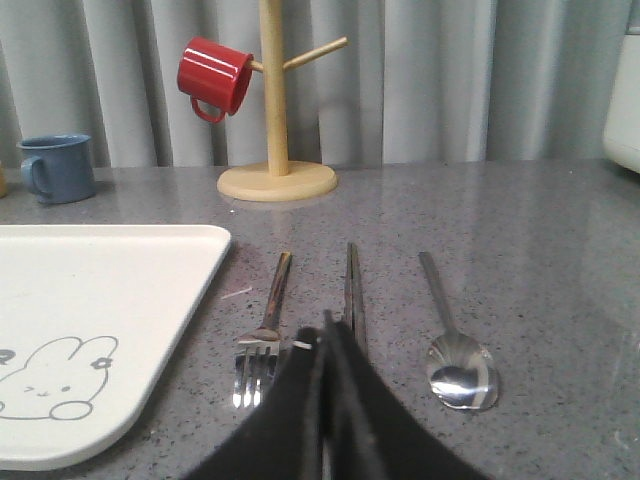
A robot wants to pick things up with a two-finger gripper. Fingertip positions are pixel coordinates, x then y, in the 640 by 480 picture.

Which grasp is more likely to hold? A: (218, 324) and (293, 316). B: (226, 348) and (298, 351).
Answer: B

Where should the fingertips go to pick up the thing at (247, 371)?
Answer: [[219, 360], [299, 358]]

